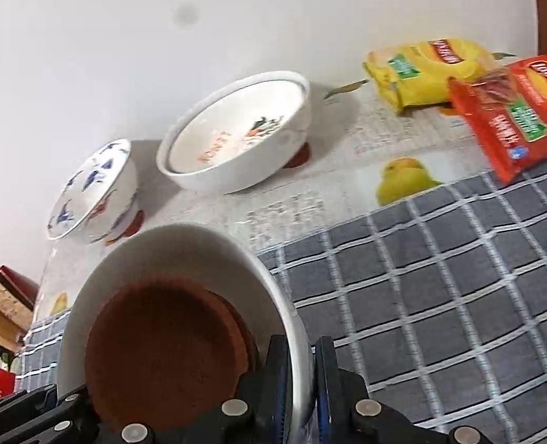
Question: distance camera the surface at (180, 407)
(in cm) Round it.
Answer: Roughly 11 centimetres from the viewpoint.

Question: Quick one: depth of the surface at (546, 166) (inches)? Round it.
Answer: That's 9 inches.

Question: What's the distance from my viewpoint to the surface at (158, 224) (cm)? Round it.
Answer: Depth: 41 centimetres.

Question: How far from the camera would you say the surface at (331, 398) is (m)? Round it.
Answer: Approximately 0.08 metres.

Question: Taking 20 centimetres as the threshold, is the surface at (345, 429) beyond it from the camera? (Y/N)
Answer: N

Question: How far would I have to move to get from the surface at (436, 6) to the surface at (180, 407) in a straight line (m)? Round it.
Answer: Around 0.53 metres, point to point.

